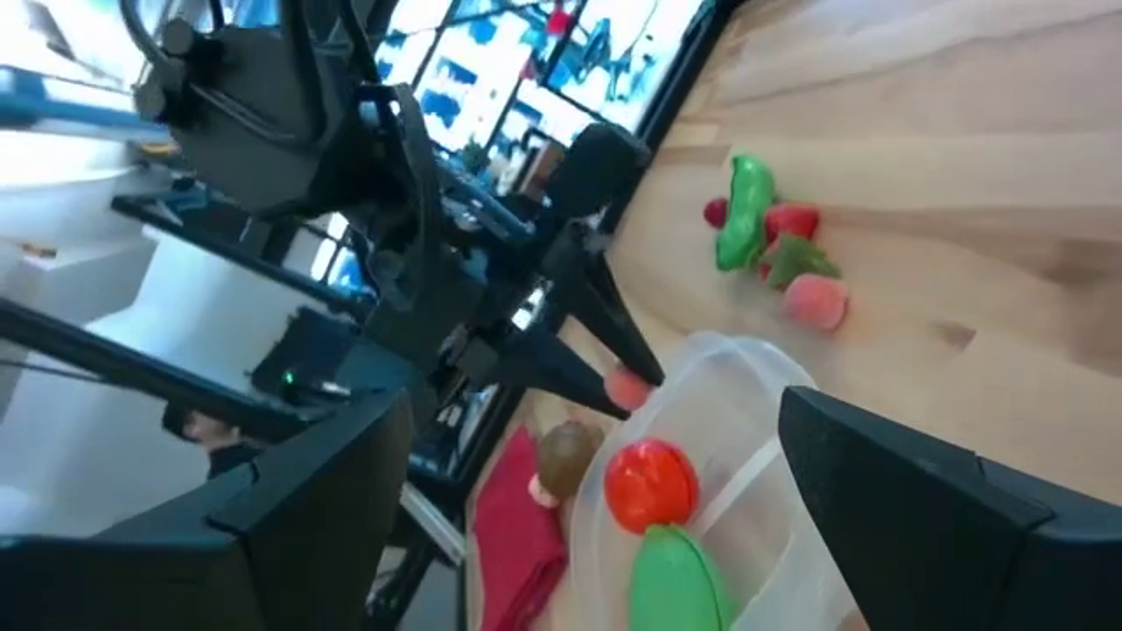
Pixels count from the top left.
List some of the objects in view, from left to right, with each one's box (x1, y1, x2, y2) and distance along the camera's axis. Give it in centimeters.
- red cloth: [473, 428, 568, 631], 51.5 cm
- brown round toy: [536, 421, 605, 501], 46.6 cm
- clear plastic container: [570, 333, 854, 631], 32.9 cm
- red toy tomato: [605, 438, 699, 535], 31.5 cm
- green toy peapod: [628, 526, 735, 631], 26.0 cm
- green toy vegetable: [715, 154, 775, 272], 38.6 cm
- green toy vegetable: [761, 233, 840, 289], 32.3 cm
- red toy strawberry: [764, 202, 820, 244], 35.1 cm

